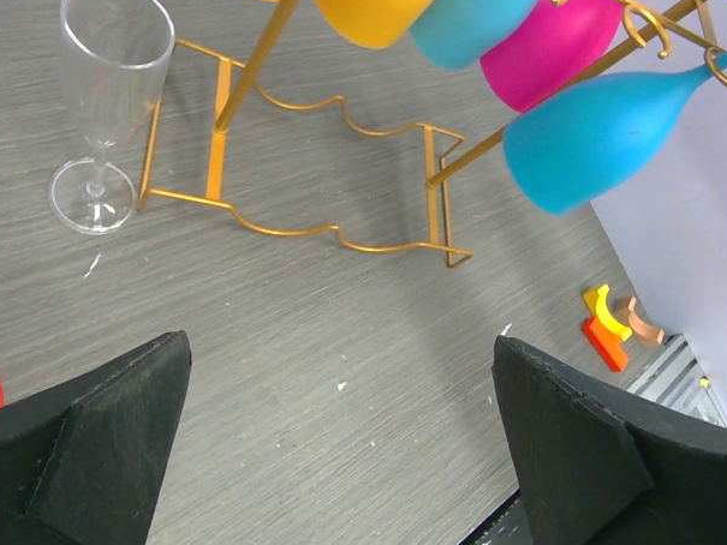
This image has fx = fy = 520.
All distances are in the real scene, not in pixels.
point (280, 49) ↔ point (284, 390) distance - 37.6 cm.
point (547, 478) ↔ point (717, 163) distance - 73.0 cm.
point (631, 477) ↔ point (343, 492) distance - 42.3 cm.
point (631, 477) depth - 7.7 cm.
point (343, 492) camera distance - 46.1 cm.
